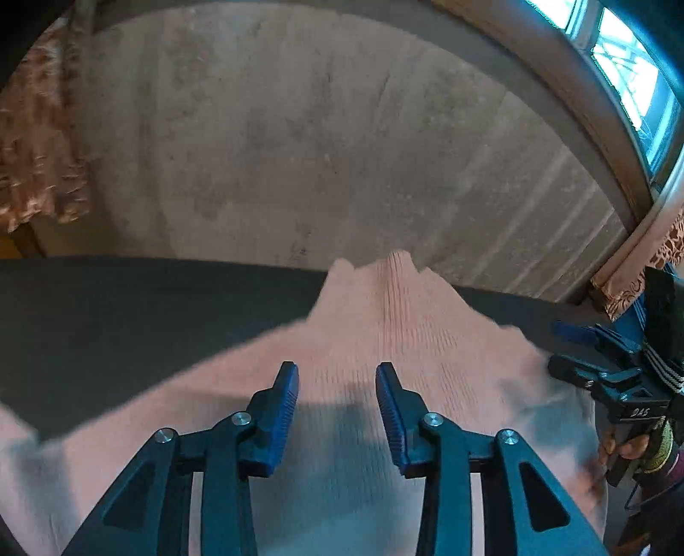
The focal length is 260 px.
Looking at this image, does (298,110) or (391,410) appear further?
(298,110)

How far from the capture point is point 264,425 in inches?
2.83

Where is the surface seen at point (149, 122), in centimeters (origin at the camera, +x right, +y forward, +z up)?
(-27.3, 25.5, 25.8)

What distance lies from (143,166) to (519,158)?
0.63 meters

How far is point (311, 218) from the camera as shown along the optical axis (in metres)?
0.42

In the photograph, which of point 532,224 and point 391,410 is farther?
point 532,224

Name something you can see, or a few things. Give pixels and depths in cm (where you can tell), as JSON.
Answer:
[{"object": "dark table", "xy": [106, 325]}, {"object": "stained pale wall", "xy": [299, 150], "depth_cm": 32.3}, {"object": "window", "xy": [629, 73]}, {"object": "pink ribbed garment", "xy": [385, 334]}]

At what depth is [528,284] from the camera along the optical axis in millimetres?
578

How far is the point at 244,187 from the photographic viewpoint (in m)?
0.36

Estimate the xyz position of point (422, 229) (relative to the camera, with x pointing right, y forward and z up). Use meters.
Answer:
(0.160, 0.443, 0.119)

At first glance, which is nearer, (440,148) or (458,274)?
(440,148)

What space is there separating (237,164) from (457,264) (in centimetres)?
46.4

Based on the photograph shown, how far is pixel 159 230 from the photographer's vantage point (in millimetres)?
400

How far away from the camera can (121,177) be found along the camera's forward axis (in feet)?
0.99

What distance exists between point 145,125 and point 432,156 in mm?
440

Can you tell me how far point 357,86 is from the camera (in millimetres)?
257

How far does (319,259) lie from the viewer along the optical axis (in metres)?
0.49

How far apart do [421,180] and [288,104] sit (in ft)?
0.75
